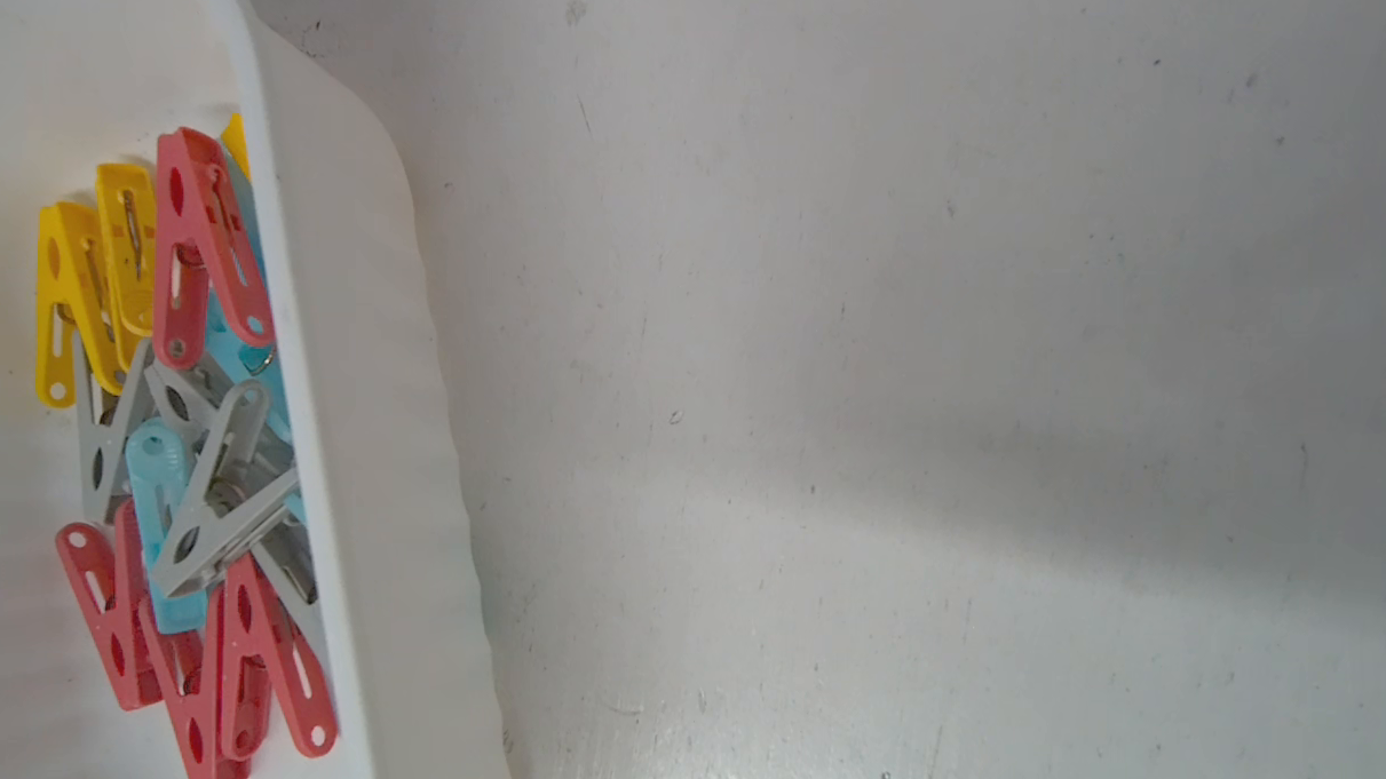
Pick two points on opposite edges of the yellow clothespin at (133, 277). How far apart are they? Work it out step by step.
Real span ≈ 5.0 cm
Edge pixels: (122, 163), (139, 340)
Apparent span = √((139 - 122)² + (340 - 163)²) = 178 px
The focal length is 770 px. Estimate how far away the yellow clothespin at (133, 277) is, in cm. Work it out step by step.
Depth = focal length · real span / apparent span = 770 · 5.0 / 178 = 21.6 cm
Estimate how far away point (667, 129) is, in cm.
17.6
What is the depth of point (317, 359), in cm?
13.5
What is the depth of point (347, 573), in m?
0.13
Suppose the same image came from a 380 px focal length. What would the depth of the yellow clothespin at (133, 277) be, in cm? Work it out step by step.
Depth = focal length · real span / apparent span = 380 · 5.0 / 178 = 10.7 cm
